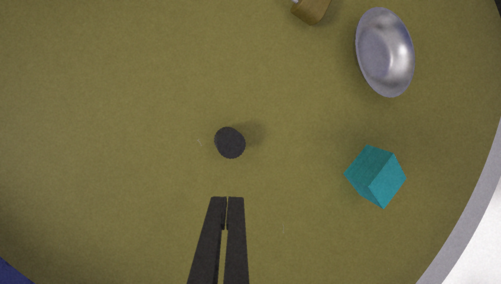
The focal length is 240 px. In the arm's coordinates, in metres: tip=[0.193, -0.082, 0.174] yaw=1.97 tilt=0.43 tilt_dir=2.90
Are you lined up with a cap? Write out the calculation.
Cap: at (229, 142)
Spot straight below the gripper: (208, 153)
Offset right in the picture ≈ 0.015 m
Offset up in the picture ≈ 0.012 m
Picture right, in the arm's axes = (cos(yaw), sin(yaw)) = (cos(1.97), sin(1.97)) = (-0.389, 0.921)
Picture up, in the arm's axes = (-sin(yaw), cos(yaw)) = (-0.921, -0.389)
Move = offset right × picture right + offset up × picture up = 0.015 × (-0.389, 0.921) + 0.012 × (-0.921, -0.389) = (-0.017, 0.009) m
Goal = tip + move = (0.193, -0.082) + (-0.017, 0.009) = (0.176, -0.073) m
Length of the move = √((-0.017)² + 0.009²) = 0.019 m
Lined up (within 0.02 m)? 0.019 < 0.02, so yes
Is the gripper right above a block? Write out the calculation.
Block: at (376, 175)
Spot straight below the gripper: (208, 153)
Offset right in the picture ≈ 0.150 m
Offset up in the picture ≈ -0.022 m
Picture right, in the arm's axes = (cos(yaw), sin(yaw)) = (cos(1.97), sin(1.97)) = (-0.389, 0.921)
Picture up, in the arm's axes = (-sin(yaw), cos(yaw)) = (-0.921, -0.389)
Move = offset right × picture right + offset up × picture up = 0.150 × (-0.389, 0.921) + (-0.022) × (-0.921, -0.389) = (-0.038, 0.147) m
Goal = tip + move = (0.193, -0.082) + (-0.038, 0.147) = (0.155, 0.065) m
Length of the move = √((-0.038)² + 0.147²) = 0.152 m
Lined up (within 0.02 m)? 0.152 ≥ 0.02, so no
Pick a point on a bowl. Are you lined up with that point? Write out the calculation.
Bowl: at (384, 52)
Spot straight below the gripper: (208, 153)
Offset right in the picture ≈ 0.191 m
Offset up in the picture ≈ 0.103 m
Picture right, in the arm's axes = (cos(yaw), sin(yaw)) = (cos(1.97), sin(1.97)) = (-0.389, 0.921)
Picture up, in the arm's axes = (-sin(yaw), cos(yaw)) = (-0.921, -0.389)
Move = offset right × picture right + offset up × picture up = 0.191 × (-0.389, 0.921) + 0.103 × (-0.921, -0.389) = (-0.169, 0.136) m
Goal = tip + move = (0.193, -0.082) + (-0.169, 0.136) = (0.024, 0.054) m
Length of the move = √((-0.169)² + 0.136²) = 0.217 m
Lined up (within 0.02 m)? 0.217 ≥ 0.02, so no
